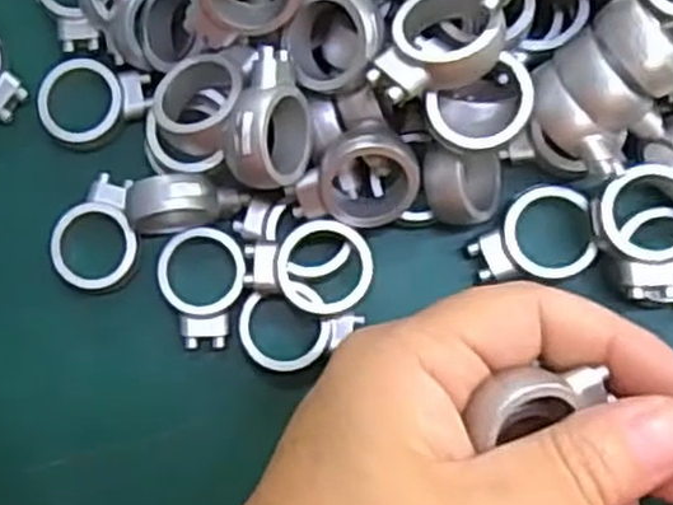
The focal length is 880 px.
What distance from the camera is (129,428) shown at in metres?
0.25

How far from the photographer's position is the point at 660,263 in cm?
24.1

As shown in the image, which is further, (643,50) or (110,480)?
(110,480)

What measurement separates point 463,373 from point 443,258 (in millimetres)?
66

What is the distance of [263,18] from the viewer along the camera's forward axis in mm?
223

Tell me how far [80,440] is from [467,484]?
0.398ft

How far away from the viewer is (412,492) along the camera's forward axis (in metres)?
0.18

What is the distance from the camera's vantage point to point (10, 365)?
0.26 m

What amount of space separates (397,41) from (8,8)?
0.13 metres

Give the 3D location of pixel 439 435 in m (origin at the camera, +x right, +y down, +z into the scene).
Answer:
(0.021, 0.039, 0.193)

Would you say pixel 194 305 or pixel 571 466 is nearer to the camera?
pixel 571 466

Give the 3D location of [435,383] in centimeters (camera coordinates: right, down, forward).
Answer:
(2.1, 2.8, 19.6)

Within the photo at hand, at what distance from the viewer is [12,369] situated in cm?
25.5

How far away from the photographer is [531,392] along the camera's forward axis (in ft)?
0.65

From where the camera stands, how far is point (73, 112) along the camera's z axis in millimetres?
251

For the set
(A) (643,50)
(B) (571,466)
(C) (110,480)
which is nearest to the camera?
(B) (571,466)

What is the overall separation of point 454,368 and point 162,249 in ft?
0.31

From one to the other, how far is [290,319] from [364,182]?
0.143 feet

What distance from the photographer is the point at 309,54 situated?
0.24m

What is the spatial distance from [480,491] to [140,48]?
0.489 feet

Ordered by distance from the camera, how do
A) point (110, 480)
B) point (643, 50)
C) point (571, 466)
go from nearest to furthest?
point (571, 466) → point (643, 50) → point (110, 480)

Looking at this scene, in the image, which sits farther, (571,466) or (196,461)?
(196,461)

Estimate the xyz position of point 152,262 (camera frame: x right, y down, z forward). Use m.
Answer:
(-0.053, 0.003, 0.249)
